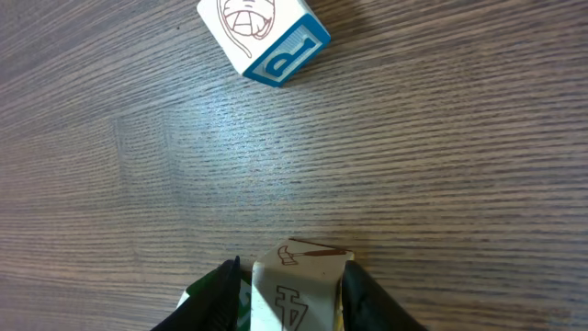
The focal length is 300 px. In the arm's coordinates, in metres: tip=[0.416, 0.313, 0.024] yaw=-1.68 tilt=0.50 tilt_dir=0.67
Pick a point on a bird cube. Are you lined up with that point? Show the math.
Bird cube: at (270, 33)
Where the gripper would land: (295, 268)
Offset right in the picture ≈ -0.007 m
Offset up in the picture ≈ 0.076 m
Picture right, in the arm's axes = (cos(yaw), sin(yaw)) = (cos(-1.68), sin(-1.68)) = (-0.109, -0.994)
Picture up, in the arm's axes = (-sin(yaw), cos(yaw)) = (0.994, -0.109)
Move = offset right × picture right + offset up × picture up = -0.007 × (-0.109, -0.994) + 0.076 × (0.994, -0.109) = (0.076, -0.001) m
Goal = tip + move = (0.416, 0.313) + (0.076, -0.001) = (0.492, 0.312) m
Distance to move = √(0.076² + (-0.001)²) = 0.076 m
Lined up (within 0.02 m)? 0.076 ≥ 0.02, so no
